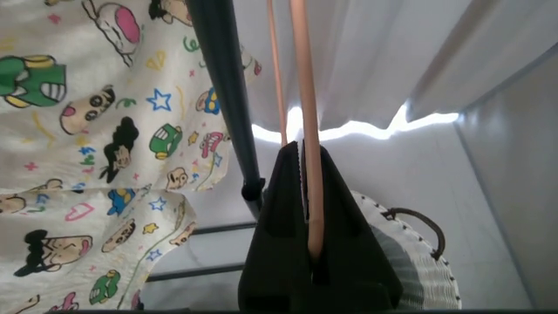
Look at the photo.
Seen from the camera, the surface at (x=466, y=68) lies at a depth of 86.1 centimetres.
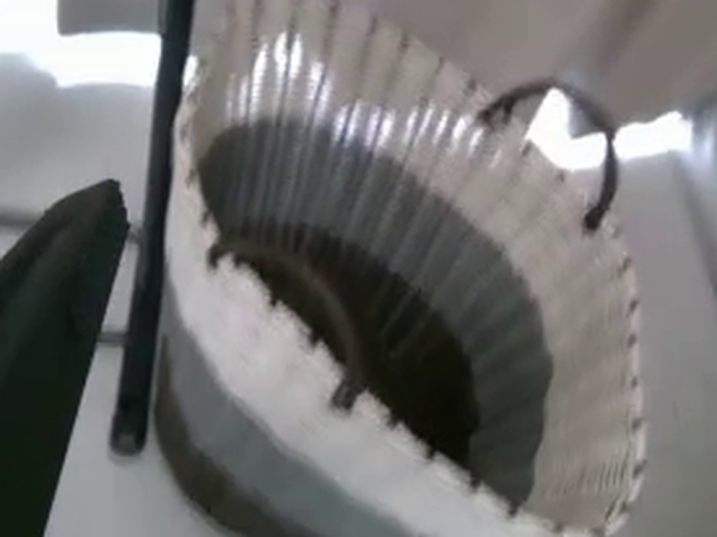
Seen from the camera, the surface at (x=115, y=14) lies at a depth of 116.5 centimetres.
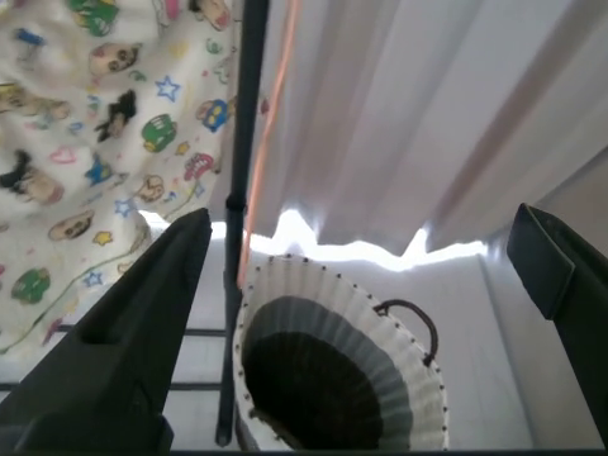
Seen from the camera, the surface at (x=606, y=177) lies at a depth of 98.8 centimetres.
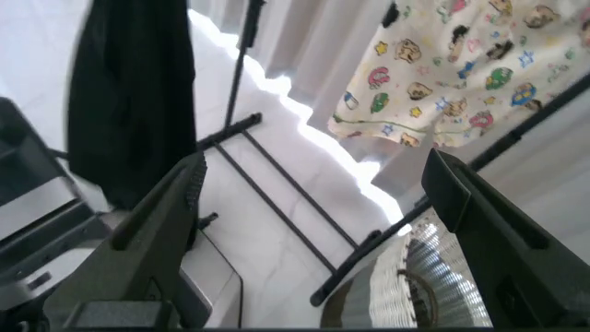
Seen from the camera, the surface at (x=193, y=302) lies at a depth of 66.9 centimetres.
